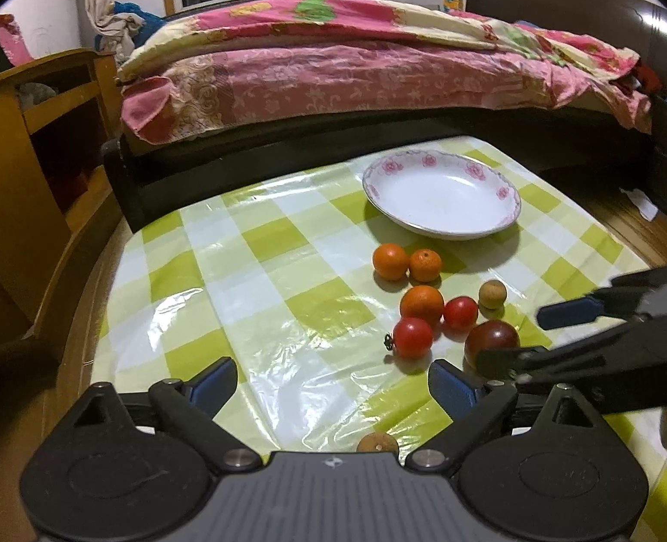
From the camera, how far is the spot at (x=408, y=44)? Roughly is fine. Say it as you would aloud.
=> forty-one centimetres
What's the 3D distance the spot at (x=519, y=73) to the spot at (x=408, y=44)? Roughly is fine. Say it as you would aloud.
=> twenty-four centimetres
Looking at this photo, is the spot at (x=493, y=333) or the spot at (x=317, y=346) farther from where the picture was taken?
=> the spot at (x=317, y=346)
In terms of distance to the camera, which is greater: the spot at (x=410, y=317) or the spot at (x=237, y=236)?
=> the spot at (x=237, y=236)
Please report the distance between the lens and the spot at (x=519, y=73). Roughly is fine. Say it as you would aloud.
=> forty-six centimetres
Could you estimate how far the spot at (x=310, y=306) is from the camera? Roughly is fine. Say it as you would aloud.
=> twenty-six centimetres
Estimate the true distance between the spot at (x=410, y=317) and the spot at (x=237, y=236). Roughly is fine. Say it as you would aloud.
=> twenty centimetres
